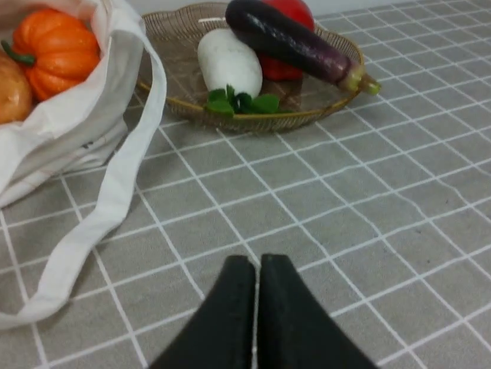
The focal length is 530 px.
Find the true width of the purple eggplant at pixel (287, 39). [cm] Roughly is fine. 4
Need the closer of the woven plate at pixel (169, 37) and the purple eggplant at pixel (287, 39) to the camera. purple eggplant
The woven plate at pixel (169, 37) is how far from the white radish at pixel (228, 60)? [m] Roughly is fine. 0.13
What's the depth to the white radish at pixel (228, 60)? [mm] 488
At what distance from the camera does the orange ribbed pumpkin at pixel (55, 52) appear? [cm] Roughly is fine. 44
